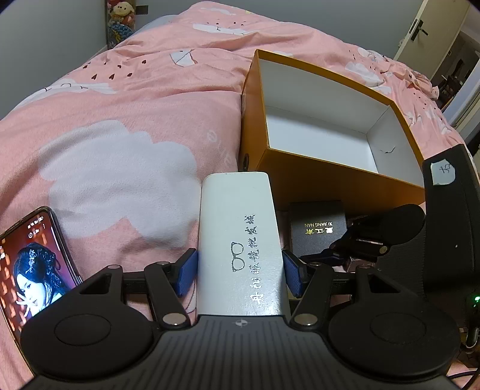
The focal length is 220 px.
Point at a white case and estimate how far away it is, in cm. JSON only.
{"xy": [240, 277], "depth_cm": 12.6}
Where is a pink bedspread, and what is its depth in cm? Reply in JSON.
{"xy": [117, 145], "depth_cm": 15.9}
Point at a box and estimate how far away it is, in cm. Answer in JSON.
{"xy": [327, 137], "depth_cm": 40.5}
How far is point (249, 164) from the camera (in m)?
0.249
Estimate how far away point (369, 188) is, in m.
0.245
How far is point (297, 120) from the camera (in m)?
0.405
